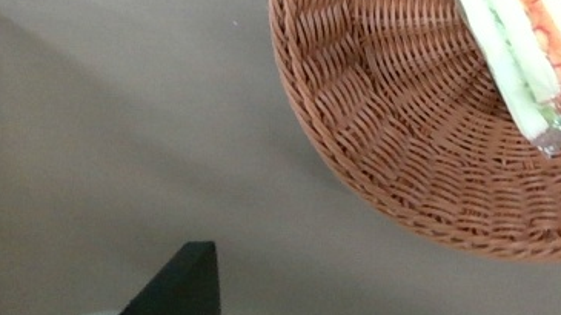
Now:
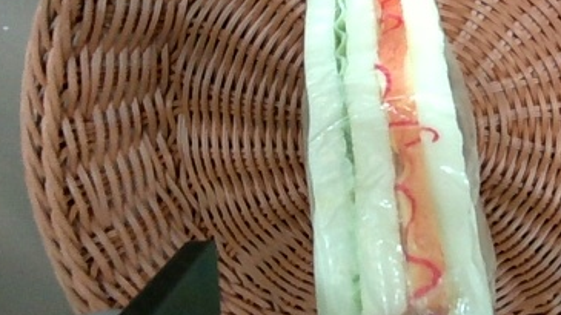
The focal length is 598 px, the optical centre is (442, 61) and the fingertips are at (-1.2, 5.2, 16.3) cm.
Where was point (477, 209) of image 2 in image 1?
out of view
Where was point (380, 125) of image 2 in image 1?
out of view
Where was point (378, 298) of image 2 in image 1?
[544, 88]
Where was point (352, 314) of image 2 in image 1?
[530, 103]
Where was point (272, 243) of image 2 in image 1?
[452, 118]
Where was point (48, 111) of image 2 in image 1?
[293, 56]
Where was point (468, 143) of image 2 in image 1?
out of view
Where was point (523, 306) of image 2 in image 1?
out of view
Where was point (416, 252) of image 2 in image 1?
[558, 61]
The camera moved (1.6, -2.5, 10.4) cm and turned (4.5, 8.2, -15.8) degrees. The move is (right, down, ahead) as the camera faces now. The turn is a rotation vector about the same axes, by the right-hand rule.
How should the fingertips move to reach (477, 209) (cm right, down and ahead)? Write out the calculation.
Match in image 1: out of view, so can't triangulate
Depth by eye ≈ 18.1 cm
Right of the camera = (x - centre x) × depth / focal length = (477 - 442) × 18.1 / 598 = 1.1 cm
Down from the camera = (y - centre y) × depth / focal length = (209 - 61) × 18.1 / 598 = 4.5 cm
Offset = (right, down, depth) - fingertips = (1.1, 4.5, 18.1) - (-1.2, 5.2, 16.3) = (2.3, -0.7, 1.8) cm
Between the fingers? no
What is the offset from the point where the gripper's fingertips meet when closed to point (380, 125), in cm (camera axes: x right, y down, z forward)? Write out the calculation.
Match in image 1: out of view, so can't triangulate
Depth by eye ≈ 18.8 cm
Right of the camera = (x - centre x) × depth / focal length = (380 - 442) × 18.8 / 598 = -1.9 cm
Down from the camera = (y - centre y) × depth / focal length = (125 - 61) × 18.8 / 598 = 2.0 cm
Offset = (right, down, depth) - fingertips = (-1.9, 2.0, 18.8) - (-1.2, 5.2, 16.3) = (-0.7, -3.2, 2.5) cm
Between the fingers? no
